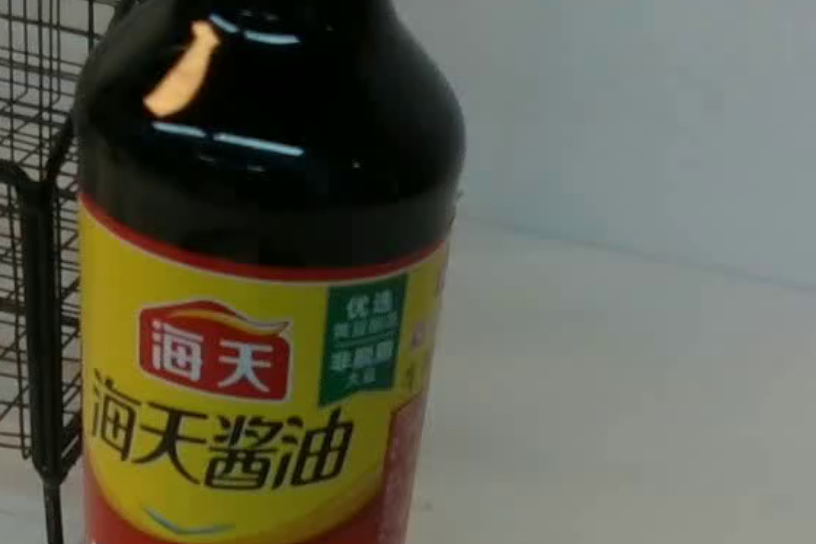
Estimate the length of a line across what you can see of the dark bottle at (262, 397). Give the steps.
Actual span ≈ 5.8 cm
Edge pixels: (83, 397), (424, 397)
Span in the image = 424 − 83 = 341 px
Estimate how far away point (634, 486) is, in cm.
44.3
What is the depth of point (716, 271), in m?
0.579
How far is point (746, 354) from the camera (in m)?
0.526
